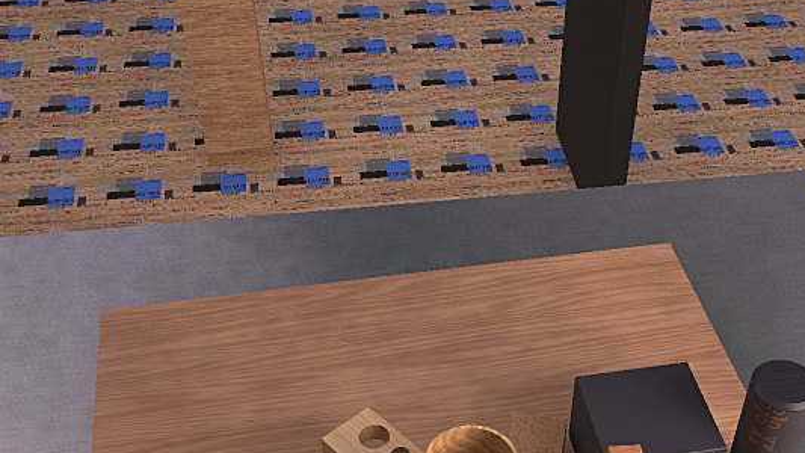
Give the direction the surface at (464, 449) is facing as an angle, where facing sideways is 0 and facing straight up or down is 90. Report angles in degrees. about 2°
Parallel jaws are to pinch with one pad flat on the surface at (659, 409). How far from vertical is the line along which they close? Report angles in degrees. about 0°
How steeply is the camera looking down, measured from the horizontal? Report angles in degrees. about 39°
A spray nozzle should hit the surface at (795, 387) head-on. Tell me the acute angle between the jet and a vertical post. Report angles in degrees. about 0°
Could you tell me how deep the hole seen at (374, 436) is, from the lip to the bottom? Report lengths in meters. about 0.02 m
